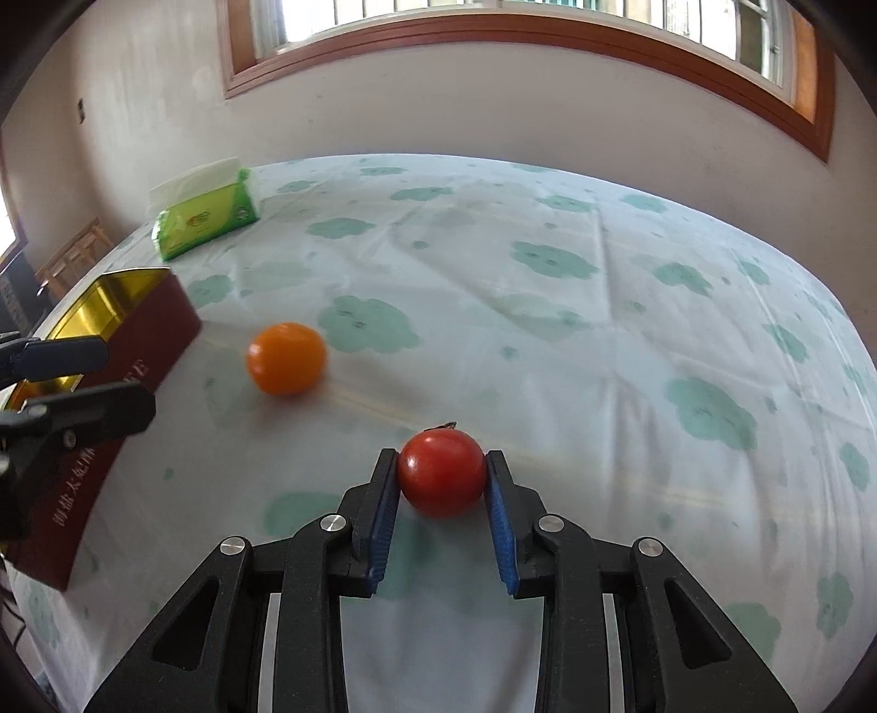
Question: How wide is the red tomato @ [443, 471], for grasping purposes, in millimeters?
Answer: It measures about 29 millimeters.

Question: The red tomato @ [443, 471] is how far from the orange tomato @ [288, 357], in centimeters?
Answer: My estimate is 8.7 centimeters.

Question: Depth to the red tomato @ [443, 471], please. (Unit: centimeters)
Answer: That's 10.1 centimeters.

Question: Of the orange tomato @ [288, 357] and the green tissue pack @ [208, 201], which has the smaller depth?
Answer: That would be the orange tomato.

